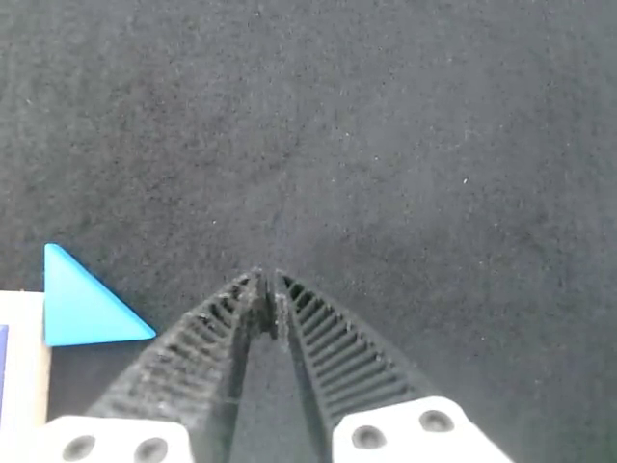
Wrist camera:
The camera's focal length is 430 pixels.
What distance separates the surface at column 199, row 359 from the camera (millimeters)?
93 mm
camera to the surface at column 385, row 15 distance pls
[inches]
6.8 in
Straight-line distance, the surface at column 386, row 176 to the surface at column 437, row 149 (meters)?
0.022 m
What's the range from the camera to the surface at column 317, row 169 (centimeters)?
16.3 cm
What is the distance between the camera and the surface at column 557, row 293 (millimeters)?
162 mm
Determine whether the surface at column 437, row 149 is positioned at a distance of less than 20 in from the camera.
Yes
